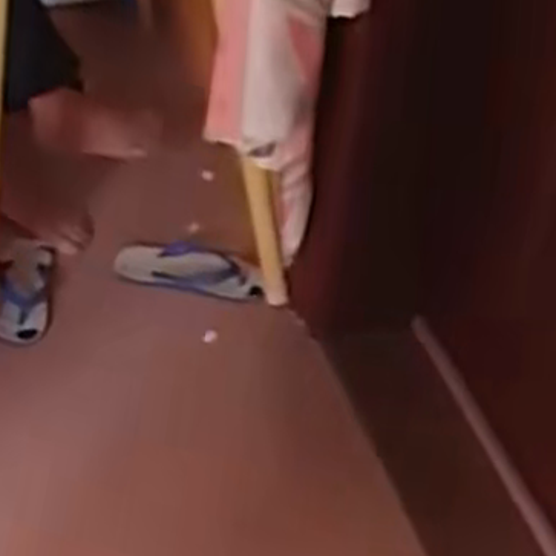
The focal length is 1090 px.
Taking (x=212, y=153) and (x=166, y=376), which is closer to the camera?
(x=166, y=376)

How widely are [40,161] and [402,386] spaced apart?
67.7 centimetres

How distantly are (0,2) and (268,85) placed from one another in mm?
409

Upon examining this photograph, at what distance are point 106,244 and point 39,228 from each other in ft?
0.375

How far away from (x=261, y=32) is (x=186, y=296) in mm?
553

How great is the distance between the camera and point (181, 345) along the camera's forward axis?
166.3 cm

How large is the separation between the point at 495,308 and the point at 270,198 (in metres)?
0.369

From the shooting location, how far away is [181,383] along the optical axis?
1.654m

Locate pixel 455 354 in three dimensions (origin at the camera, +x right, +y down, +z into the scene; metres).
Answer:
(0.259, 0.113, 1.602)

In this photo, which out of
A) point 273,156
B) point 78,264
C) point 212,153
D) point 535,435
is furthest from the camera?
point 212,153

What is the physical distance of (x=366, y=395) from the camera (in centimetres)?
164.9

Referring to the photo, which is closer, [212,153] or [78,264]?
[78,264]

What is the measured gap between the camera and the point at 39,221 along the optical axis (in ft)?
5.775

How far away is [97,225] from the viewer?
1737mm

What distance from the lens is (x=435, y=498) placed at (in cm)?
161.5

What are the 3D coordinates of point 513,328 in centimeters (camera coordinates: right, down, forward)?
(33.4, 7.4, 156.5)

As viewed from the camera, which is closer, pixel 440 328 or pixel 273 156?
pixel 273 156

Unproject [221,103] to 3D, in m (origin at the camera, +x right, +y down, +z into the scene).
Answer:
(-0.072, -0.217, 1.396)

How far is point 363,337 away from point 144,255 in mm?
371

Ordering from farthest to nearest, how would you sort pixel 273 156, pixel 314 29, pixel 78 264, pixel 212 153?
pixel 212 153, pixel 78 264, pixel 273 156, pixel 314 29

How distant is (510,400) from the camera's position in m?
1.570

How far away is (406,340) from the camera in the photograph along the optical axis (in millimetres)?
1630

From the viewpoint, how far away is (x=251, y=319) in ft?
5.476
